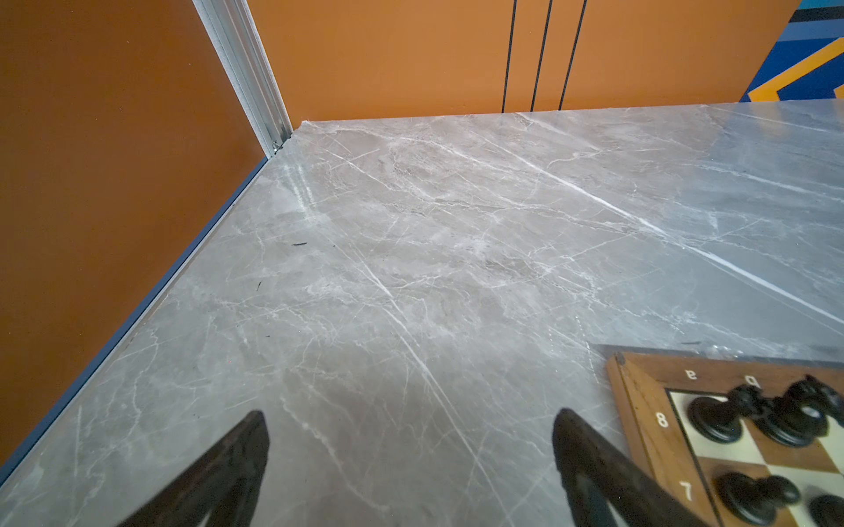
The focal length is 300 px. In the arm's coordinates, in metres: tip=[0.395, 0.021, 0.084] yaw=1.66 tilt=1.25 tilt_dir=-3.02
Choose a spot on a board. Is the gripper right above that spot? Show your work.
Board: pixel (655, 381)
Where the gripper would land: (422, 480)
Offset right in the image ≈ 0.119 m
Offset up in the image ≈ 0.032 m
Image right, in the arm's axes = (cos(yaw), sin(yaw)) = (cos(1.66), sin(1.66)) = (-0.089, 0.996)
Image up, in the arm's axes = (-sin(yaw), cos(yaw)) = (-0.996, -0.089)
Move = offset right * image right + offset up * image up = 0.119 * (-0.089, 0.996) + 0.032 * (-0.996, -0.089) = (-0.042, 0.116) m
Target = tip + move = (0.395, 0.021) + (-0.042, 0.116) = (0.353, 0.137) m
Length of the move = sqrt((-0.042)^2 + 0.116^2) = 0.123 m
Lined up (within 0.02 m)? 0.123 >= 0.02, so no
